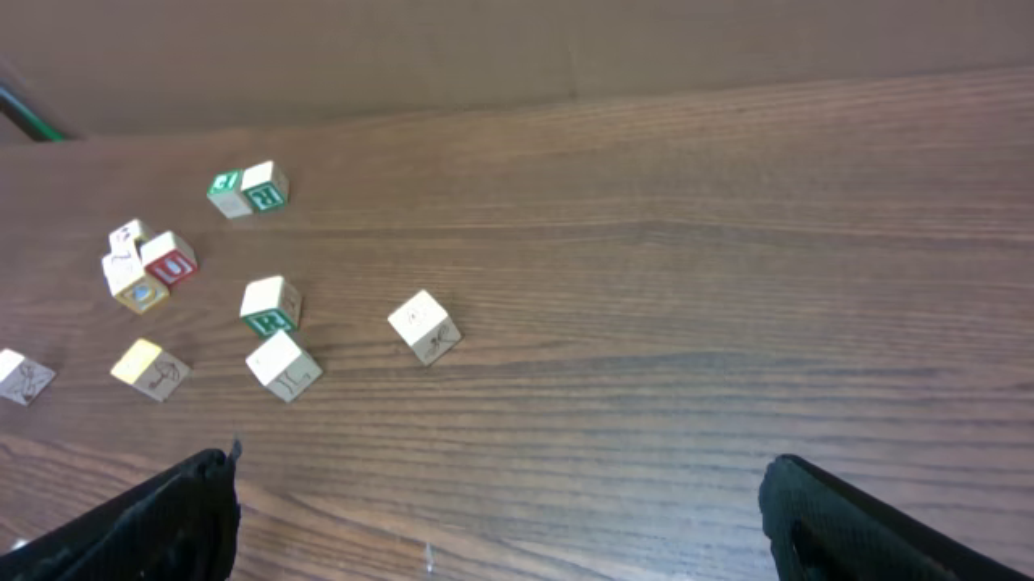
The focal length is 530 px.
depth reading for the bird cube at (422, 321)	13 inches.
